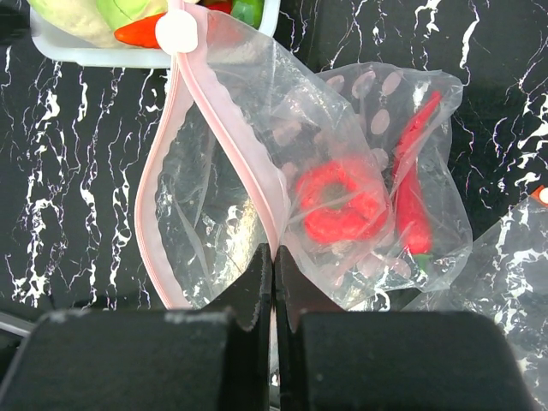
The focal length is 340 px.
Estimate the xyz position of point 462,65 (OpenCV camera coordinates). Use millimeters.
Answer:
(192, -148, 343)

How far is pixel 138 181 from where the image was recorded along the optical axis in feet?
1.434

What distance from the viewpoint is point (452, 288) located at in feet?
1.142

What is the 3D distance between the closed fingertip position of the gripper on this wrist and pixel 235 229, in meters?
0.260

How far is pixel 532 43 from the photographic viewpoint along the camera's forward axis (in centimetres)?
32.8

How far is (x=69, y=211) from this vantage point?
46.5cm

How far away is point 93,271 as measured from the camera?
0.457m

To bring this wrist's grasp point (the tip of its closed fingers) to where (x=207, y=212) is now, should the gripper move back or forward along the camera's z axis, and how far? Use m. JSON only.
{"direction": "forward", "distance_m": 0.264}

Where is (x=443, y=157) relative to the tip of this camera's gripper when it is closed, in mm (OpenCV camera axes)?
(175, -73, 197)

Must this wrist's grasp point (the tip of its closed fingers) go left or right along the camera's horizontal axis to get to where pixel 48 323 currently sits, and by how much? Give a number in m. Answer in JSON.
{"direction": "left", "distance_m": 0.022}

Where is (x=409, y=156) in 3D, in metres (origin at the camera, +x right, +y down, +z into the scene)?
(0.136, -0.054, 0.343)

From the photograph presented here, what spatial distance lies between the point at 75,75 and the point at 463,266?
0.539m

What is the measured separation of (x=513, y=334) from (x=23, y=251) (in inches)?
24.93

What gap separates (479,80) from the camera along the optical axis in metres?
0.340

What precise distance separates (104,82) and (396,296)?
455 millimetres

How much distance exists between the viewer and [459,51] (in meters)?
0.343

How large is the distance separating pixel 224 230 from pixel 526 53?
1.208 ft

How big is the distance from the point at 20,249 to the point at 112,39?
338 millimetres

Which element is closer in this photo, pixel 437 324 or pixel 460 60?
pixel 437 324

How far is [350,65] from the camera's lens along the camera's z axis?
1.210 ft

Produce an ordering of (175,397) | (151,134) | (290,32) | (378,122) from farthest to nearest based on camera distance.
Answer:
(151,134)
(290,32)
(378,122)
(175,397)

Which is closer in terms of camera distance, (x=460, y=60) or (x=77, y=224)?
(x=460, y=60)

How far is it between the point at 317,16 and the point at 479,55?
17.7cm

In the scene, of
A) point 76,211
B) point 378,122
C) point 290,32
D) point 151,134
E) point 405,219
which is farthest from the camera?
point 76,211

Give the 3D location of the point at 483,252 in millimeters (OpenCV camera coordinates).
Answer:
(212, 44, 342)

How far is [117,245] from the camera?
1.467 ft

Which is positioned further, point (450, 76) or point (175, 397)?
point (450, 76)
